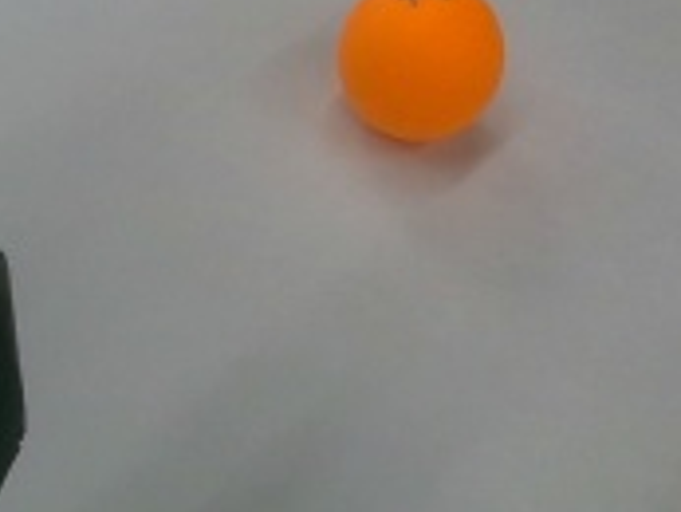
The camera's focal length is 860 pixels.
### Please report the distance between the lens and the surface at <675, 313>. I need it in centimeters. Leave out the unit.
20.1

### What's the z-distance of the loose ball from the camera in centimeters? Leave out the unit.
19.2

